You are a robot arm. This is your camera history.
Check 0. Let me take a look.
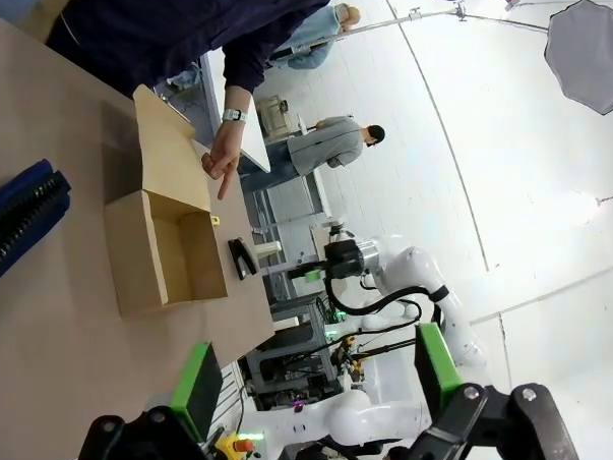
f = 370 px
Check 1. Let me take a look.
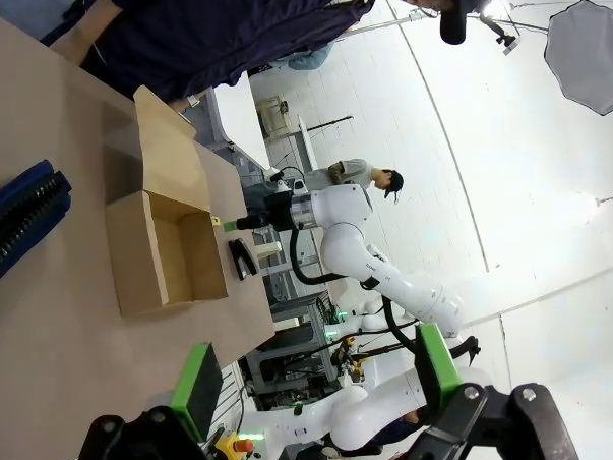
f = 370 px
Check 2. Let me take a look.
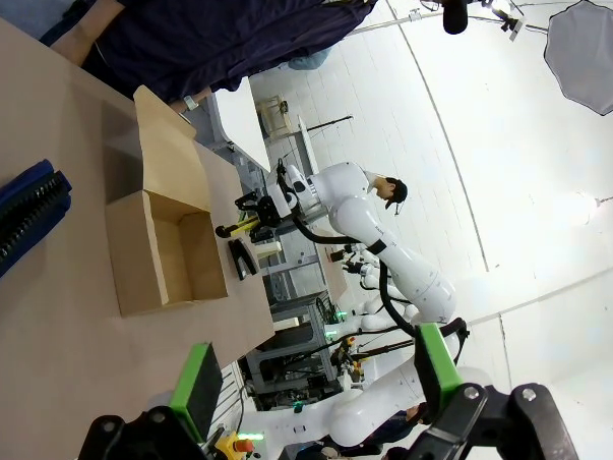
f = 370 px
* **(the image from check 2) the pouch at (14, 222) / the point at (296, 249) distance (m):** 4.0
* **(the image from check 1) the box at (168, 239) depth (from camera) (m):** 0.7
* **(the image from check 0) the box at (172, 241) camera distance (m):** 0.7
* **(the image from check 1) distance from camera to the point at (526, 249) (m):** 3.7
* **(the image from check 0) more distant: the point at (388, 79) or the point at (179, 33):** point at (388, 79)
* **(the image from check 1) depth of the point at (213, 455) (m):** 0.8
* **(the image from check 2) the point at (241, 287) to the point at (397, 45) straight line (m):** 4.4
